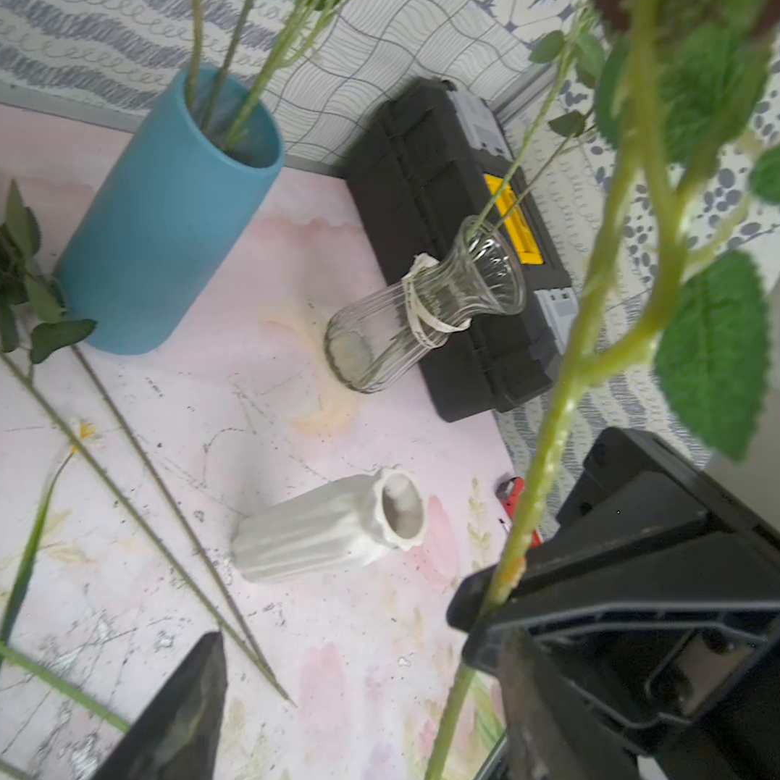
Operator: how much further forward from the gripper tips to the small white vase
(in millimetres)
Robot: 182
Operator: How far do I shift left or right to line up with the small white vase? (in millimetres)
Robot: 4 left
